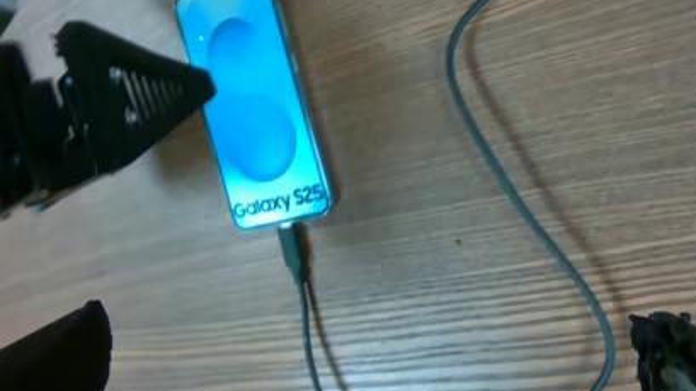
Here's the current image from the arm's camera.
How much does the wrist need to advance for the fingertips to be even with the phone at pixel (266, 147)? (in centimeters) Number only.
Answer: 20.9
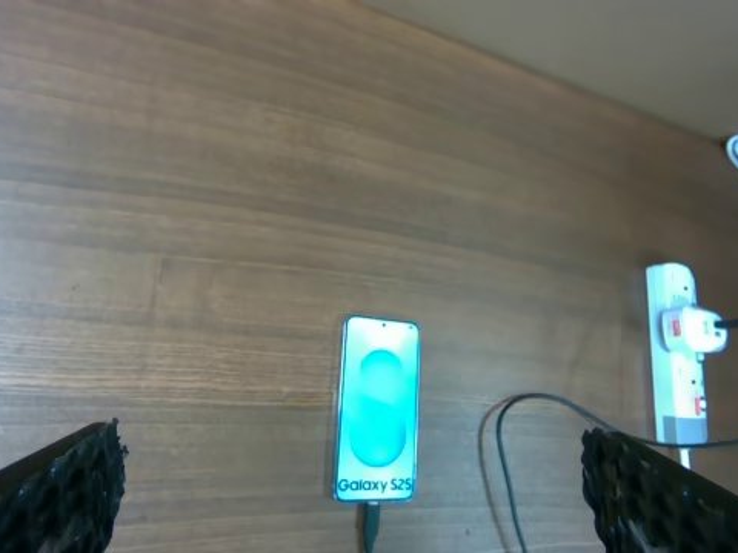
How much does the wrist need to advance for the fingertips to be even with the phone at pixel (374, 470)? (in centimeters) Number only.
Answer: 21.7
